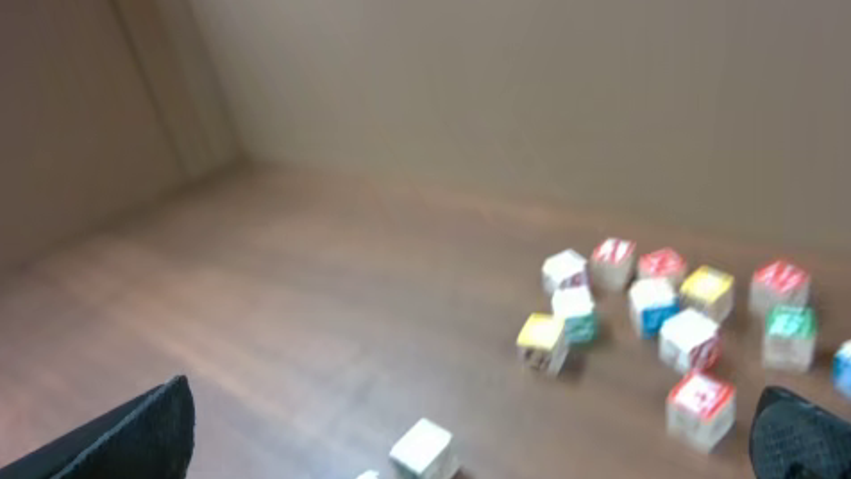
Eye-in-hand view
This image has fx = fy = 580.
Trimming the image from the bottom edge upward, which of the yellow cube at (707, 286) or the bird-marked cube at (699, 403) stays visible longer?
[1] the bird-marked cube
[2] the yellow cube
2
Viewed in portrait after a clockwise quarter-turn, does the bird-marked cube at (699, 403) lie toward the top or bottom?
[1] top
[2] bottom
2
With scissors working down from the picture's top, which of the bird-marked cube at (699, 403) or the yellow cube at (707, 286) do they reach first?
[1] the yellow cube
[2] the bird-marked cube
1
